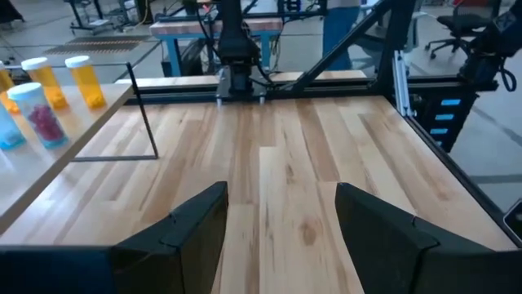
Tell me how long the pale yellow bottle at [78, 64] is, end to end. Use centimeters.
Looks like 6.4 cm.
